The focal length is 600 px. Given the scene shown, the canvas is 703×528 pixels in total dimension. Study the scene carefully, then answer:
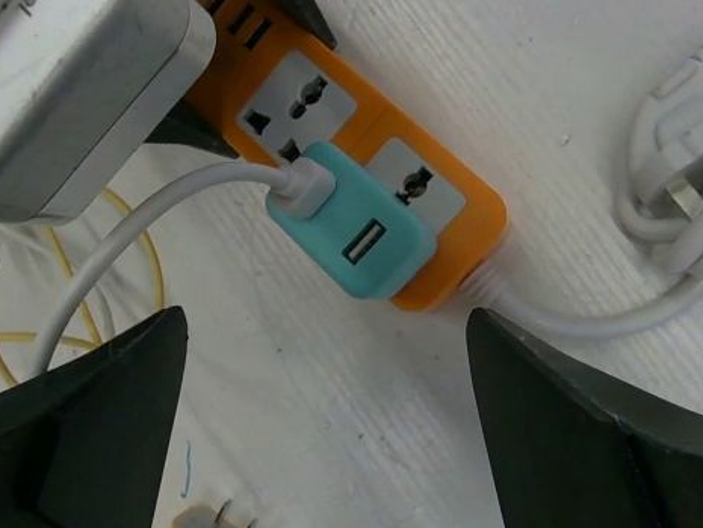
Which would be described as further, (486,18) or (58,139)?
(486,18)

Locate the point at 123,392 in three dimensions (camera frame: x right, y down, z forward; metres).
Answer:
(-0.040, 0.023, 0.104)

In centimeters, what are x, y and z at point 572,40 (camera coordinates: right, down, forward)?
(7.7, -7.9, 20.9)

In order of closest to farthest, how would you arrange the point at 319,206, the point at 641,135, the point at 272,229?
1. the point at 319,206
2. the point at 641,135
3. the point at 272,229

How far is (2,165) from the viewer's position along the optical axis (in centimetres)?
6.7

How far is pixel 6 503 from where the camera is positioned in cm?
6.7

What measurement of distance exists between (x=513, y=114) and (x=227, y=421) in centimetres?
16.3

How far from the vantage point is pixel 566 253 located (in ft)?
0.68

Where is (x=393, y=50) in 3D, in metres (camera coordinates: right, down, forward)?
(0.016, -0.082, 0.227)

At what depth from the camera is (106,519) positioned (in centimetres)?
9.7

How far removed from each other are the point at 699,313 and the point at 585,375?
12.2cm

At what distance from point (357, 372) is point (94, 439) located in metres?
0.14

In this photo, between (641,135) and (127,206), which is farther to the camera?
(127,206)

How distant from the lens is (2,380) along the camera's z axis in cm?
27.9

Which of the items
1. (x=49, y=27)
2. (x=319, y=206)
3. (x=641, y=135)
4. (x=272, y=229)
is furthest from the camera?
(x=272, y=229)

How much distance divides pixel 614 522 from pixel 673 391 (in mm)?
143

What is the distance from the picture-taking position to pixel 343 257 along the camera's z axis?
0.16m

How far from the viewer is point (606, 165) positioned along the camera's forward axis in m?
0.20

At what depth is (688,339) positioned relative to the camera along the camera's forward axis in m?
0.20

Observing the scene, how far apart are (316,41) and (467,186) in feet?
0.24

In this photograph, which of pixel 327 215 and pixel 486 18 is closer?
pixel 327 215

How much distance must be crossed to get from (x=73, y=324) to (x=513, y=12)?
0.23 m

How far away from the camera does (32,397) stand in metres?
0.09
